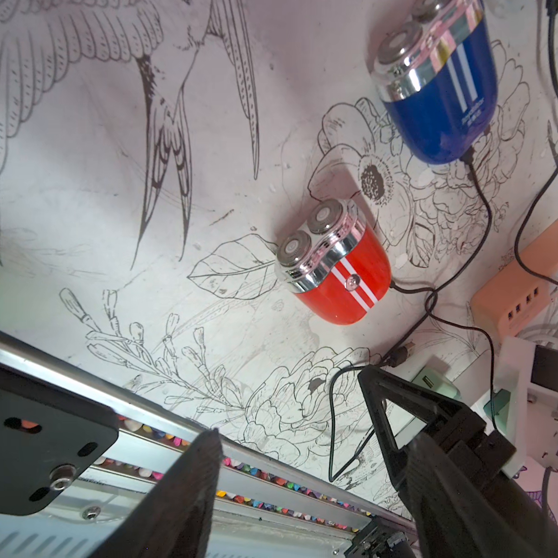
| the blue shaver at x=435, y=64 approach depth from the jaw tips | 10 centimetres |
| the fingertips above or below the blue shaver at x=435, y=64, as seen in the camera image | below |
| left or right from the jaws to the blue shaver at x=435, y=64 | right |
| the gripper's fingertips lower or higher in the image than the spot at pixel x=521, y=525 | higher |
